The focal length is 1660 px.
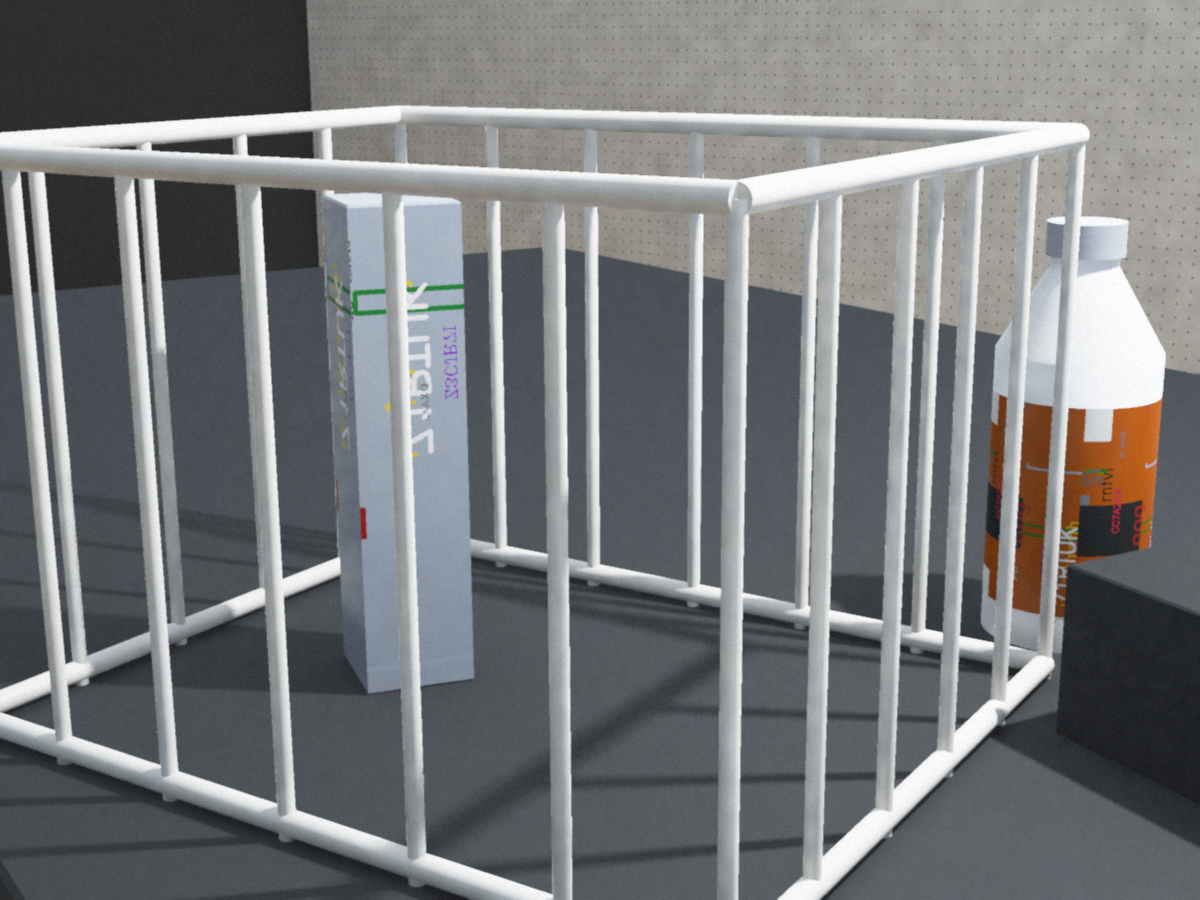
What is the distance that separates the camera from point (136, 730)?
1.917ft

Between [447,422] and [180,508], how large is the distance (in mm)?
303

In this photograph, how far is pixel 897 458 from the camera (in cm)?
47.4

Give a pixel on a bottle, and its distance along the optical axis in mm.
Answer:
(1094,432), 626 mm

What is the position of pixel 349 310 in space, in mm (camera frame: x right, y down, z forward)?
(-88, -49, 581)

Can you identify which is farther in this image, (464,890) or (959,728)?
(959,728)

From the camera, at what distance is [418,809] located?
471 mm

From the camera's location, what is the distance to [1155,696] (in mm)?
534

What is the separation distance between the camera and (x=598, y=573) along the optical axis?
0.73 meters

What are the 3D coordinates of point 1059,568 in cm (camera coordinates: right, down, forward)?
(17.7, 4.6, 64.1)

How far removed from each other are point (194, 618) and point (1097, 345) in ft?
1.21

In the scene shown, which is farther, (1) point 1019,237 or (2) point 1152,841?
(1) point 1019,237

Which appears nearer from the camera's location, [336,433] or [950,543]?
[950,543]

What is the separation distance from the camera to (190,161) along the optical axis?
0.46 metres

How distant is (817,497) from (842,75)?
10.550 feet

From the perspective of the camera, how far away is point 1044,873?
1.582 ft

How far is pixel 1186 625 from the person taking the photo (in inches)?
20.41

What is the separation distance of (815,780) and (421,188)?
7.51 inches
